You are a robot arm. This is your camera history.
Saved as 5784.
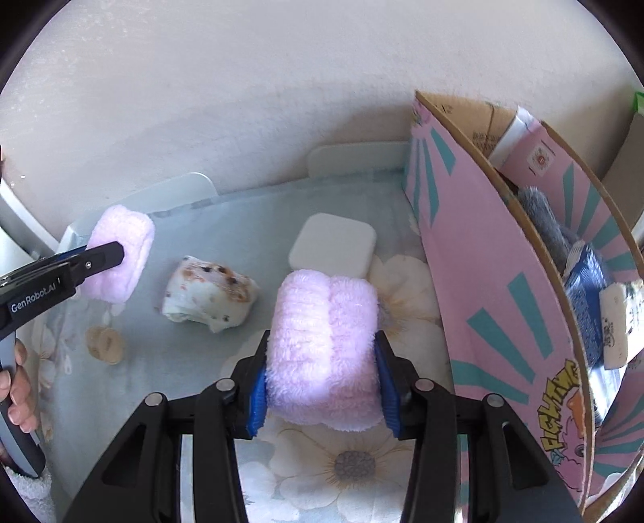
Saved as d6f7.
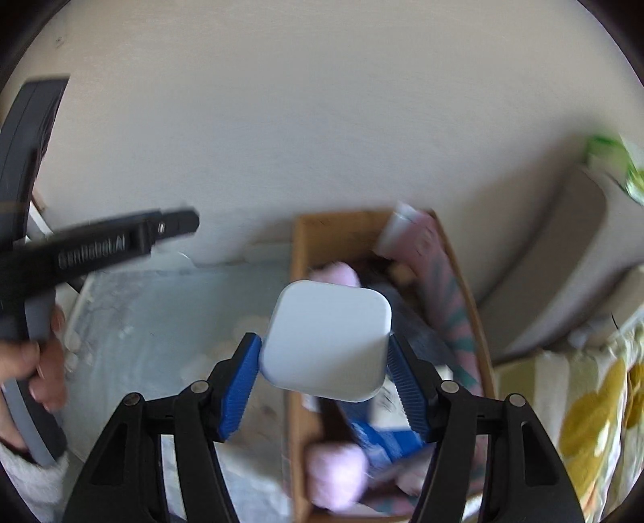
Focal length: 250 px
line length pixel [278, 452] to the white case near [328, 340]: 0.203 m.
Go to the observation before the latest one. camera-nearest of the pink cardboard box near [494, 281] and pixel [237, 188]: The pink cardboard box near [494, 281].
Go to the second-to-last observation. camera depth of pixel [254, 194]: 0.236 m.
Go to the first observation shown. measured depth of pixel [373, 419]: 0.088 m.
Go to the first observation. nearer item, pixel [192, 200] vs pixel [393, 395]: Pixel [393, 395].
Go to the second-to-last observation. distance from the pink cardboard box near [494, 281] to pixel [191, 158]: 0.261 m.
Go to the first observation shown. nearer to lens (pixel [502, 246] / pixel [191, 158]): Pixel [502, 246].
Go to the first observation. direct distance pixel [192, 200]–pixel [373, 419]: 0.257 m.
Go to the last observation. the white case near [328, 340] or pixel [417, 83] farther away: Pixel [417, 83].
